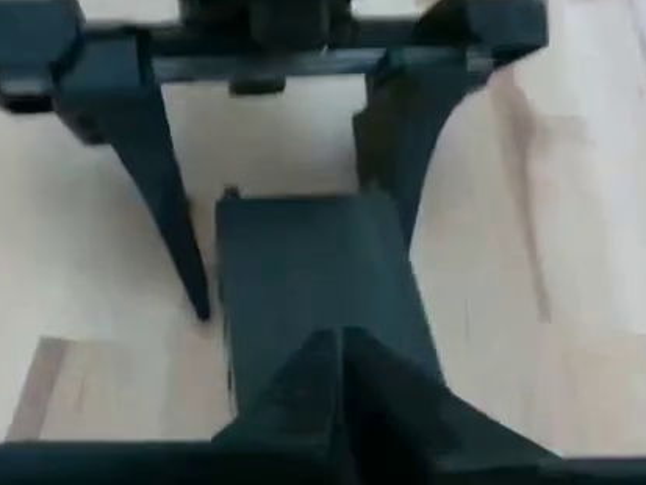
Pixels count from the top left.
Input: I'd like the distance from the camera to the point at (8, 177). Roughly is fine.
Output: The camera is 7in from the point at (8, 177).
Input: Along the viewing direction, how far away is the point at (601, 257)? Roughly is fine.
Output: Roughly 8in.
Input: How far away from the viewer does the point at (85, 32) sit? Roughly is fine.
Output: The camera is 6in from the point at (85, 32).
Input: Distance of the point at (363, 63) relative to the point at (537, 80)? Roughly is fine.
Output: Just about 5in.
